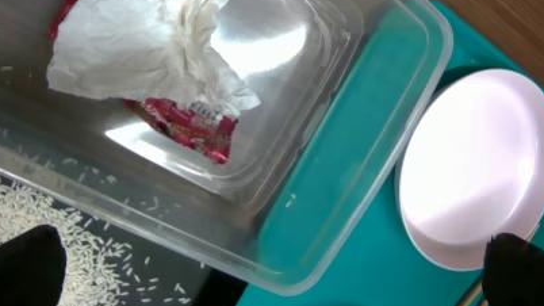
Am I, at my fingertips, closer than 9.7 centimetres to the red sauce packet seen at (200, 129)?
No.
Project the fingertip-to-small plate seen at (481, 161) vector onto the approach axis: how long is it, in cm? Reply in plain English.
27.0 centimetres more.
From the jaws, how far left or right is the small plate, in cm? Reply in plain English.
Something like 19.1 centimetres to the right.
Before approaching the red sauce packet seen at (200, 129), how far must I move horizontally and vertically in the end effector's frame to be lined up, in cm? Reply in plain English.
Go 4.8 centimetres to the left and 7.2 centimetres down.
